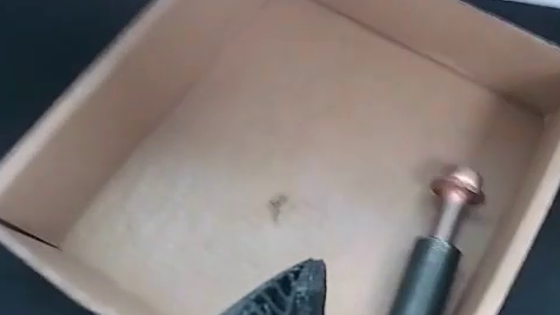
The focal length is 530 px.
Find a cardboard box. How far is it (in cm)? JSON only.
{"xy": [261, 113], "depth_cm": 22.3}
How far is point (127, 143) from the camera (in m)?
0.209
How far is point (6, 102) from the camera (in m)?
0.228
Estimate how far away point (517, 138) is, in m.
0.217
